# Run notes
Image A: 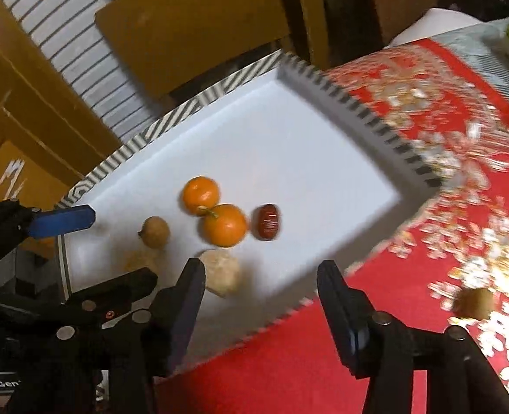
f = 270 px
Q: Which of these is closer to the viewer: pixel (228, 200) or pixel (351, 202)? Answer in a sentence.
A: The closer one is pixel (351, 202).
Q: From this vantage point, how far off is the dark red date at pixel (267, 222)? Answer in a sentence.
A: I'd say 20.3 cm.
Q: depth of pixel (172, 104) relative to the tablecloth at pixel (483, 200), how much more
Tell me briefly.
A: Close to 42.2 cm.
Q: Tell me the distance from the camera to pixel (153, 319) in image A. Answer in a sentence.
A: The depth is 7.5 cm.
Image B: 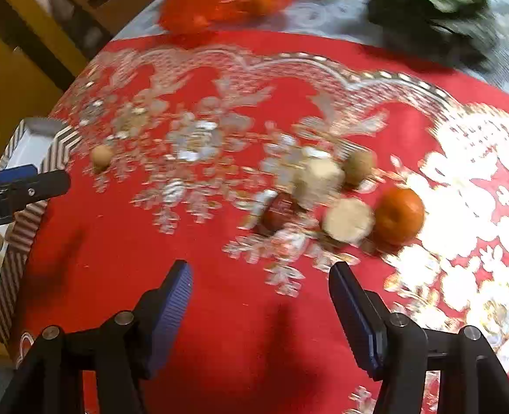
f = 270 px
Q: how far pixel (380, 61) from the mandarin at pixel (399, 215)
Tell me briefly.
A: Approximately 17.6 cm.
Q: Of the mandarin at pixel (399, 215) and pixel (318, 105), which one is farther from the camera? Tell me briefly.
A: Pixel (318, 105), I'd say.
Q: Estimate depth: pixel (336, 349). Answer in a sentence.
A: Pixel (336, 349) sits about 14.7 cm away.
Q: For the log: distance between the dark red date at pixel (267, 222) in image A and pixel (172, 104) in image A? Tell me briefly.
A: Close to 51.4 cm.
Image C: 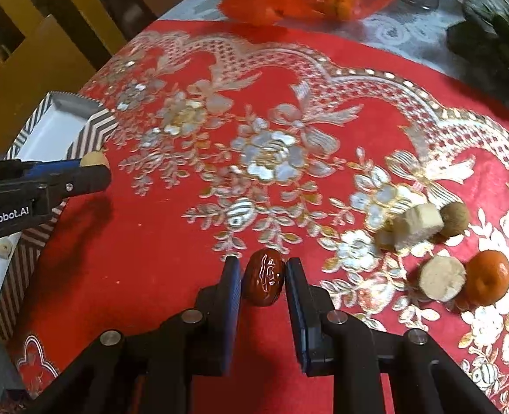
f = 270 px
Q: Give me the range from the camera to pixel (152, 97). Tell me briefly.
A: Depth: 28.0 cm.
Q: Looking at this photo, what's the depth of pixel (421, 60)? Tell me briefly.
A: 21.5 cm, roughly.
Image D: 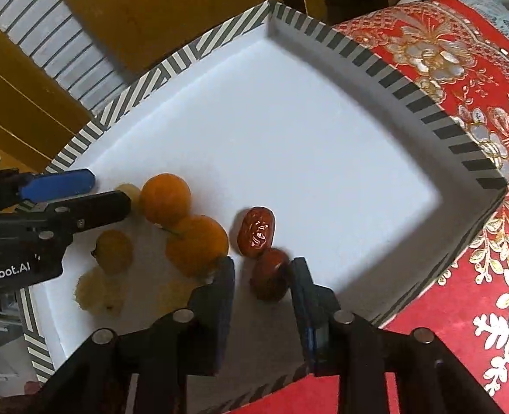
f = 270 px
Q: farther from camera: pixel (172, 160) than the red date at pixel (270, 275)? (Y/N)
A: Y
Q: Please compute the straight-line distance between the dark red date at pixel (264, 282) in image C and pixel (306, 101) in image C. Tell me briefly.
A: About 16.8 cm.
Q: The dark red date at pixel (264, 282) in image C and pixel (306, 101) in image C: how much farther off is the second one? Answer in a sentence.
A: The gap is 10.4 cm.
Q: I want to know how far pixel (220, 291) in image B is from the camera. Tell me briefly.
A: About 18.1 cm.
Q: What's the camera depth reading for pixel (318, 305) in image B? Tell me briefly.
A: Depth: 16.1 cm.
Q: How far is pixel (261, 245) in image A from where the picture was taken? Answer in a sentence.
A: It's 21.2 cm away.
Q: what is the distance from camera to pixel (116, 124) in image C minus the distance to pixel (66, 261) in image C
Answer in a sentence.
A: It's 5.2 cm deeper.
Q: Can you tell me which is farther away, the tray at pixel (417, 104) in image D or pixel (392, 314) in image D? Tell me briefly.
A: Farther: the tray at pixel (417, 104) in image D
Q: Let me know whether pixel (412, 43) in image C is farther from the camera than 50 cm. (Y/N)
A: N
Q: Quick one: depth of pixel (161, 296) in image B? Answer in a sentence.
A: The camera is 8.8 cm from pixel (161, 296) in image B.
